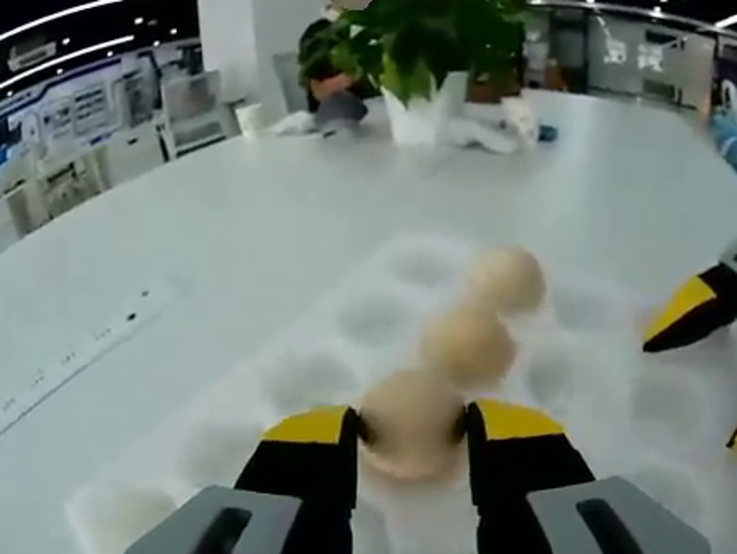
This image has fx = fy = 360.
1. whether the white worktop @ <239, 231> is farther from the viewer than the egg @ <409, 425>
yes
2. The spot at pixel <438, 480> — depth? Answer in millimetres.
It's about 110 millimetres away.
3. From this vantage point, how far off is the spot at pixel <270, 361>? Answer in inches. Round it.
It's 7 inches away.
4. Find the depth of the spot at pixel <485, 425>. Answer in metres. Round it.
That's 0.09 metres.
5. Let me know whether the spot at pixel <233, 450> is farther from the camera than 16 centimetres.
no
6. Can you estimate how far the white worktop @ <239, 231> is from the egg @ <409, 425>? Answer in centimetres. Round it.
Just about 31 centimetres.
